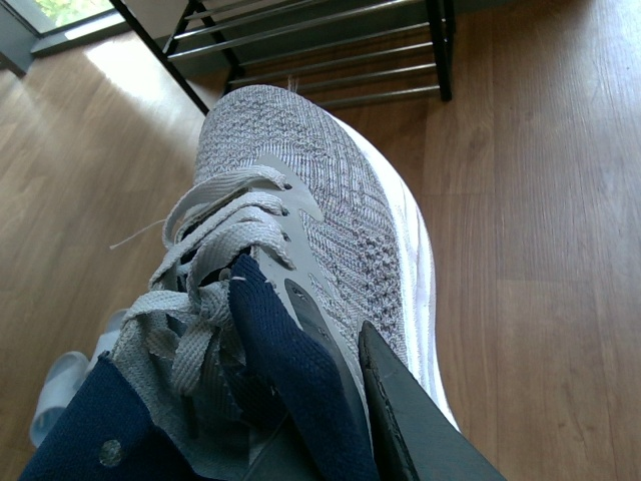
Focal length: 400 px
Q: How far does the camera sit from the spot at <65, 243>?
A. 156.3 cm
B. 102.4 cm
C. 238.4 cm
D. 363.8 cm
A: B.
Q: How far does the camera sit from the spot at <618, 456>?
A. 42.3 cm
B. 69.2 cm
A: A.
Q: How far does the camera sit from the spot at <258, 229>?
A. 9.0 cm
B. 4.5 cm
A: A.
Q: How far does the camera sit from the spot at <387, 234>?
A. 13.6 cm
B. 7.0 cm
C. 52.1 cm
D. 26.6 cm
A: A.
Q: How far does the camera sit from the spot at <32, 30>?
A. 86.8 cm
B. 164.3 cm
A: B.
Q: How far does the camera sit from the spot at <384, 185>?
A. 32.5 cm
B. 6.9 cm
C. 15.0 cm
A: C.
